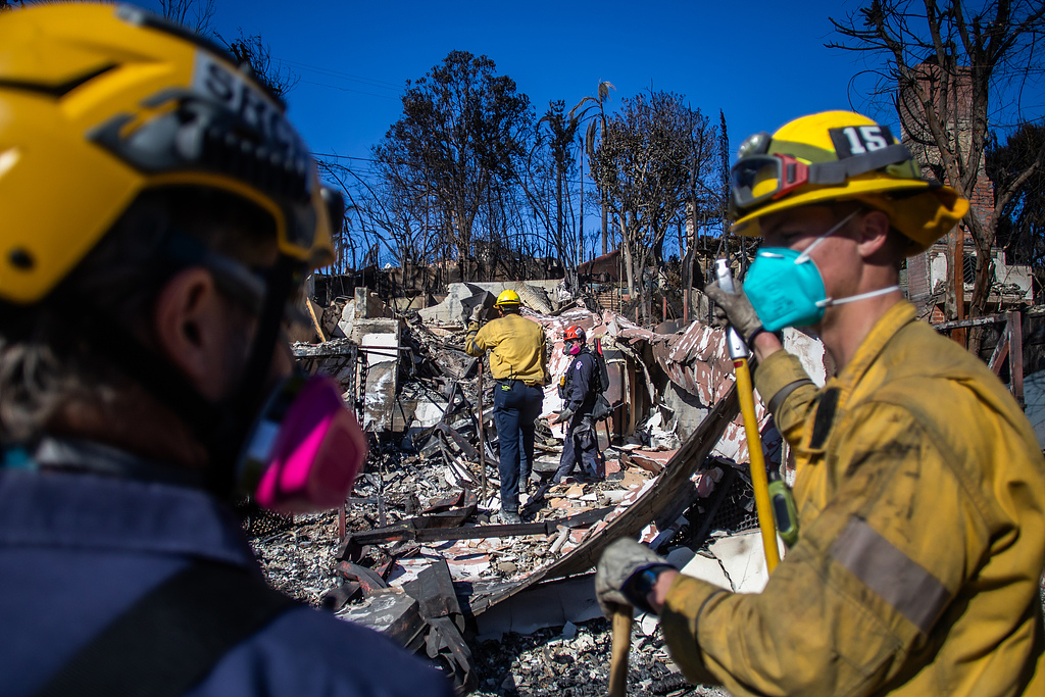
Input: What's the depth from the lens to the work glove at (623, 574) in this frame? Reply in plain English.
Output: The work glove at (623, 574) has a depth from the camera of 105.9 centimetres.
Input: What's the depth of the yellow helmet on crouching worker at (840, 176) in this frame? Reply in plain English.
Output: The yellow helmet on crouching worker at (840, 176) has a depth from the camera of 107.7 centimetres.
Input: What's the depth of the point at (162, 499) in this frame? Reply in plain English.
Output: The point at (162, 499) has a depth from the camera of 57.3 centimetres.
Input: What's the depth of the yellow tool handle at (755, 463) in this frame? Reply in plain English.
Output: The yellow tool handle at (755, 463) has a depth from the camera of 124.6 centimetres.
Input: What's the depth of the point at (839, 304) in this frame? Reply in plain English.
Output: The point at (839, 304) has a depth from the camera of 113.9 centimetres.
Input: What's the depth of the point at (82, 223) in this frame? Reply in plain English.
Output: The point at (82, 223) has a depth from the camera of 60.0 centimetres.
